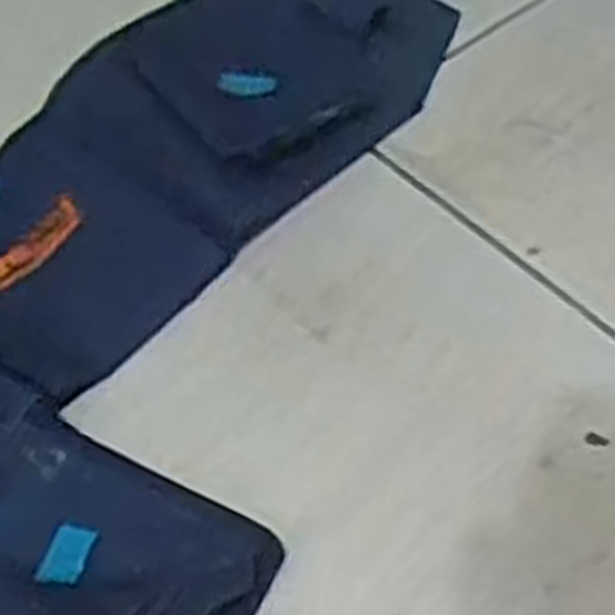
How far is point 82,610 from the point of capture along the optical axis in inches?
21.23

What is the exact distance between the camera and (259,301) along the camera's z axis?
644 millimetres

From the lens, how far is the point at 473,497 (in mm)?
552

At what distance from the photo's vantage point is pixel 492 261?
637mm

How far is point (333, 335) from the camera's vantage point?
62.0 centimetres

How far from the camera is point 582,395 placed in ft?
1.91

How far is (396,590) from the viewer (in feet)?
1.75

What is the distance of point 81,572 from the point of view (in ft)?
1.81

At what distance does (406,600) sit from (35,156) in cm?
33.7

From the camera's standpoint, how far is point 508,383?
589 mm

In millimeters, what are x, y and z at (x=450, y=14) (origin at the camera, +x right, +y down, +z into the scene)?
(88, -178, 761)

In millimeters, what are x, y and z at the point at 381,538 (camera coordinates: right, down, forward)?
(33, 104, 549)

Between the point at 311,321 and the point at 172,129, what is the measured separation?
150 millimetres

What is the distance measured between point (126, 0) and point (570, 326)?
1.229 ft

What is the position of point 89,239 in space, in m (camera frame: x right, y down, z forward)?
(-0.115, -0.035, 0.679)

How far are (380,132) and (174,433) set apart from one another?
0.715 feet

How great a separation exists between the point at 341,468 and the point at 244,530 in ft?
0.17

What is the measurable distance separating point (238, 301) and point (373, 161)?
0.381 feet
